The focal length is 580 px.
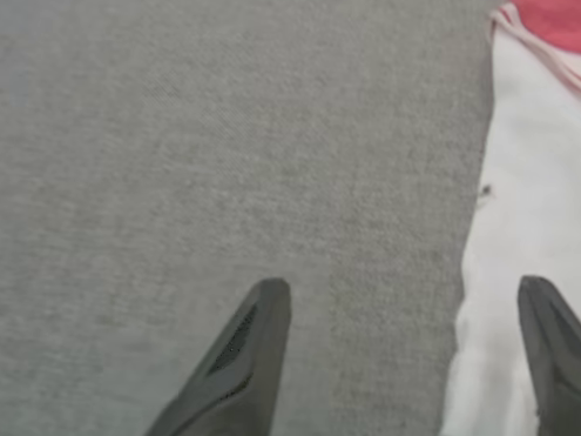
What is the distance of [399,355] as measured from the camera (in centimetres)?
11.3

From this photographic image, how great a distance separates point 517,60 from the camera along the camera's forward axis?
14.9 centimetres

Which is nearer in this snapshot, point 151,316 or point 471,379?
point 471,379

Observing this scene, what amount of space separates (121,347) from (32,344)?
0.02 meters

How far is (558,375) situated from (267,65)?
13.0 cm

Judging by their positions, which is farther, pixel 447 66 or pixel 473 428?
pixel 447 66

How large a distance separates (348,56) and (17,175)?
0.10 metres

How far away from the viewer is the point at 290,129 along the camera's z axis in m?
0.16

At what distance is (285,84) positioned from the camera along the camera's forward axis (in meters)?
0.17

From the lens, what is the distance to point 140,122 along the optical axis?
0.544 ft

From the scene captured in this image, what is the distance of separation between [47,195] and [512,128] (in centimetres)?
11.5

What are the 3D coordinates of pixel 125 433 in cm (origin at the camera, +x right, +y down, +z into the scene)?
(-3.0, 4.0, 11.1)

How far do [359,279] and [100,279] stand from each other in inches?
2.21

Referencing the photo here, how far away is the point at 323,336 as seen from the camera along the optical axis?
11.7 centimetres

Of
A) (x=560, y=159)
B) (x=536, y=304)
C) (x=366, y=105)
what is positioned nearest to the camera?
(x=536, y=304)

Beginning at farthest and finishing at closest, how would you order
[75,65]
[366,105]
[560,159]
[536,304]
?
[75,65] → [366,105] → [560,159] → [536,304]

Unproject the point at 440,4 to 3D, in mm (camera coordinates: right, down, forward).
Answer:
(51, -74, 195)

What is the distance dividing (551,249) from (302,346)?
0.192 feet

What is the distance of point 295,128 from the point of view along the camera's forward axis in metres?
0.16

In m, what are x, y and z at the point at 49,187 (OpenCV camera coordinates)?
(-0.057, -0.007, 0.153)

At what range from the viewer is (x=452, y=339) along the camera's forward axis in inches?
4.47

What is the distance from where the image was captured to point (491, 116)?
0.504 feet

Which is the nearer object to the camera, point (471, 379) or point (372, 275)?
point (471, 379)
